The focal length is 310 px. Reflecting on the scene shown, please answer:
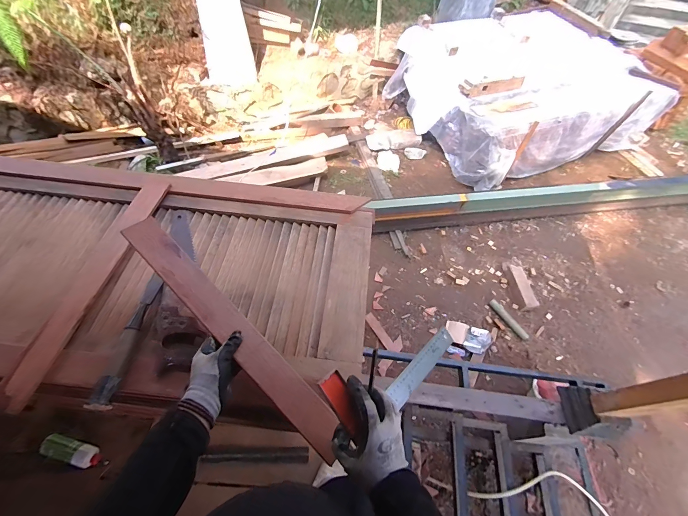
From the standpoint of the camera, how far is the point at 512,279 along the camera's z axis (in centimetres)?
237.4

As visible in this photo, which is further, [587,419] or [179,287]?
[587,419]

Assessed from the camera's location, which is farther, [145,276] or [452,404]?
[452,404]

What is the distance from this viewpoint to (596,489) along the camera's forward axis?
170.0cm

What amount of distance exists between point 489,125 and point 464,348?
67.34 inches

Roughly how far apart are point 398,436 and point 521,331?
2.158 meters

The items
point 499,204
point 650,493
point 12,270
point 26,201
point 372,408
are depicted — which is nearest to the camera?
point 372,408

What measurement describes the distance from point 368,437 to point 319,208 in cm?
62.3

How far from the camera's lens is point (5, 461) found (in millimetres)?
1097

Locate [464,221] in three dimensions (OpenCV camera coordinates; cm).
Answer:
(102.3, -31.2, 262.4)

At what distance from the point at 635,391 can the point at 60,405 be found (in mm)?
2114

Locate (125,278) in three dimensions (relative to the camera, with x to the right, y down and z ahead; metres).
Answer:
(-0.534, 0.050, 0.757)

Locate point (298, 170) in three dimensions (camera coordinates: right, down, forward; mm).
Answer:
(-403, -768, 2713)

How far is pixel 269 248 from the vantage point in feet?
2.741

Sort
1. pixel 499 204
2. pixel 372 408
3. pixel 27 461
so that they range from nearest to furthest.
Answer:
pixel 372 408, pixel 27 461, pixel 499 204

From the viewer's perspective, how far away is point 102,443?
45.14 inches

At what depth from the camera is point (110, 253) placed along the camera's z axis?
2.520 feet

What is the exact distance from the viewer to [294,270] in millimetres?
806

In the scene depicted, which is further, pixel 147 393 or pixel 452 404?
pixel 452 404

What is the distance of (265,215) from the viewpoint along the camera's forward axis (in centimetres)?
88.8

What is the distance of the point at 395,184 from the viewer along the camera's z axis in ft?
9.379

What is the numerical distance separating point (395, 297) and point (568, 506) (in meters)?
1.469

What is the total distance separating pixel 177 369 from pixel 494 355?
2.081m
